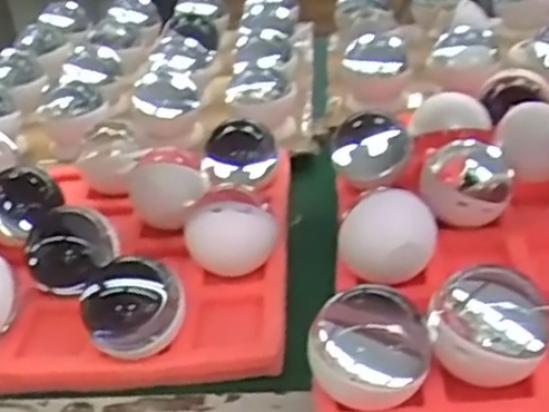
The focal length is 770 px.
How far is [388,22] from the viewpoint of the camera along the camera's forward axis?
40.03 inches

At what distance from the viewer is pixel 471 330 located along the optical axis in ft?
1.485

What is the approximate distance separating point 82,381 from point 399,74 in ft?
1.656

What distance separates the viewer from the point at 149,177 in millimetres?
725

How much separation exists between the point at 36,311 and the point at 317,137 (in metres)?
0.387

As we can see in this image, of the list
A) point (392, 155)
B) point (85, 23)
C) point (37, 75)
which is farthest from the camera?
point (85, 23)

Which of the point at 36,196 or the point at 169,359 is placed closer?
the point at 169,359

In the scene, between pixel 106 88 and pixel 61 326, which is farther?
pixel 106 88

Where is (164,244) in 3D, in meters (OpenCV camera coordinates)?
(-0.099, 0.034, 0.693)

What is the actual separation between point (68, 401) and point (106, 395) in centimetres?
2.8

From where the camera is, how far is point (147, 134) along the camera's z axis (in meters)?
0.859

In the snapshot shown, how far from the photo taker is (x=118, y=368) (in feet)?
1.904

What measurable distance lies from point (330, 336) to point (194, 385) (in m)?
0.154

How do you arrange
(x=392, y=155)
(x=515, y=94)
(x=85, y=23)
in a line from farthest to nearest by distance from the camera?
(x=85, y=23), (x=515, y=94), (x=392, y=155)

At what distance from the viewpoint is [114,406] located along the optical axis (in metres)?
0.551

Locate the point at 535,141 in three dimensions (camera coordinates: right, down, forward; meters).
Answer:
(0.244, -0.060, 0.721)

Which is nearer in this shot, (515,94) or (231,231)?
(231,231)

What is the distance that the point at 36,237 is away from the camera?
0.639 meters

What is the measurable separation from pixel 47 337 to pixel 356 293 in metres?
0.257

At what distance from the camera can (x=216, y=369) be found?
574 mm

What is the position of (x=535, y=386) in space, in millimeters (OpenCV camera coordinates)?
(164, 114, 486)

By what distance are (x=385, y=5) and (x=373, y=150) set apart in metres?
0.415

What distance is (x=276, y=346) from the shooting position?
0.571 m
